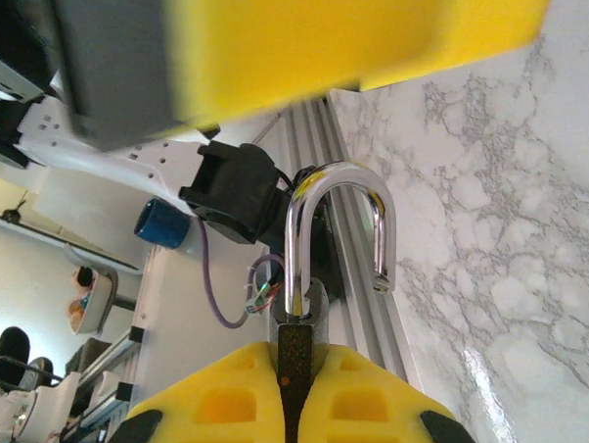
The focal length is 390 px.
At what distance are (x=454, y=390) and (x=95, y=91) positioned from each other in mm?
268

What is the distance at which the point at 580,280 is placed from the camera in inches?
8.82

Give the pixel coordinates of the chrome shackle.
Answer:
(335, 183)

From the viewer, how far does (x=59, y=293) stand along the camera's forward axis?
2758 millimetres

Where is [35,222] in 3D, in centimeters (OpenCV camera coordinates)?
(-189.9, 1.1, 278.1)

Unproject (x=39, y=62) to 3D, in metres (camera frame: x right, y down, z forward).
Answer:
(-0.127, -0.079, 0.189)

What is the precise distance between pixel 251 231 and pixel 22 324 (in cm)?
293.8

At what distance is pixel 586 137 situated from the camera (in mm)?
256

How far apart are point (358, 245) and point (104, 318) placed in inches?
63.75

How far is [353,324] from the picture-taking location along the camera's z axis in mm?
346

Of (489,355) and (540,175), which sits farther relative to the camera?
(540,175)

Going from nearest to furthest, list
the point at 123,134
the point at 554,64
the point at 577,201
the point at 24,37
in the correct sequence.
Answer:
1. the point at 123,134
2. the point at 24,37
3. the point at 577,201
4. the point at 554,64

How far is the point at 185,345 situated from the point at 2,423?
1.742ft

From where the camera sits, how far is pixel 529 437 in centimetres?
21.1

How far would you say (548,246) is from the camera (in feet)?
0.81

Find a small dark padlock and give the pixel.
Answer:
(312, 305)

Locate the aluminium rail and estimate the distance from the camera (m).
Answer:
[355,277], 0.371 m

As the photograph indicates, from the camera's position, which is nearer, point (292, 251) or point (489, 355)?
point (292, 251)

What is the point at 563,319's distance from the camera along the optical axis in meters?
0.22

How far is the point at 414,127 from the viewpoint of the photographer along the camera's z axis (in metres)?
0.39
